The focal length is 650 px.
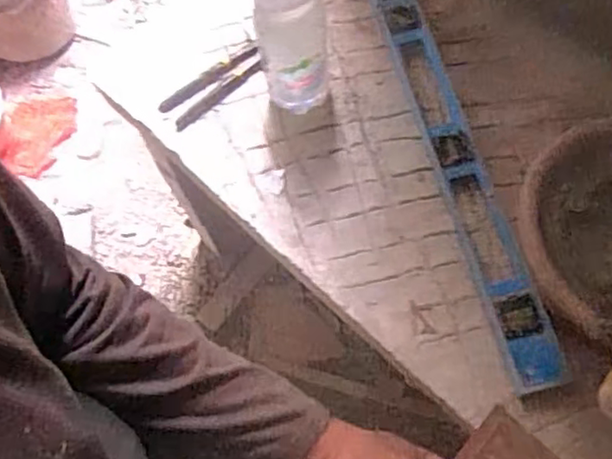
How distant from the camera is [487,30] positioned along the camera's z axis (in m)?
0.92

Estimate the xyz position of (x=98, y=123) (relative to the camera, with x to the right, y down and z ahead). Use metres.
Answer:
(-0.566, -0.294, 1.764)

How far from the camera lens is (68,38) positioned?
1949 millimetres

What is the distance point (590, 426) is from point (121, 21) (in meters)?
1.83

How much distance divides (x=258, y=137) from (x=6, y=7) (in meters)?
1.23

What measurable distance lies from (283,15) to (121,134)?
1.12m

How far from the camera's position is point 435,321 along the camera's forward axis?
76.0cm

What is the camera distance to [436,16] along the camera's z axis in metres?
0.95

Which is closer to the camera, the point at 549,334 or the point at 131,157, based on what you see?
the point at 549,334

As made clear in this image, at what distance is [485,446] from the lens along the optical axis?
1.638 ft

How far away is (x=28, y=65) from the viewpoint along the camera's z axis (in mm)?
1989

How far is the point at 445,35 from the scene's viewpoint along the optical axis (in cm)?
95.7

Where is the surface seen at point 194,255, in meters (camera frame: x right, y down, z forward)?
(-0.271, 0.059, 1.590)

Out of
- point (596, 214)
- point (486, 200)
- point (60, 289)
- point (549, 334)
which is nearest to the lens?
point (60, 289)

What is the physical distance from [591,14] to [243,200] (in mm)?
531

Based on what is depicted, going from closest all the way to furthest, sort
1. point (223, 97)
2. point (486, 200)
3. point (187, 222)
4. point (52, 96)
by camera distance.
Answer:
1. point (486, 200)
2. point (223, 97)
3. point (187, 222)
4. point (52, 96)

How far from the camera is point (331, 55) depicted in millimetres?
931

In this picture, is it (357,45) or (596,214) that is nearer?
(596,214)

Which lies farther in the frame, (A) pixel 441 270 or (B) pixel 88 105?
(B) pixel 88 105

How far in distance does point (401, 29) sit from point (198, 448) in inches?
25.92

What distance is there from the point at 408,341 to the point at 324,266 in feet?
0.43

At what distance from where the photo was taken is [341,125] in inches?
34.04

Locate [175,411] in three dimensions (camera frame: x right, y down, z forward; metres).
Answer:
(-0.090, 0.124, 0.464)
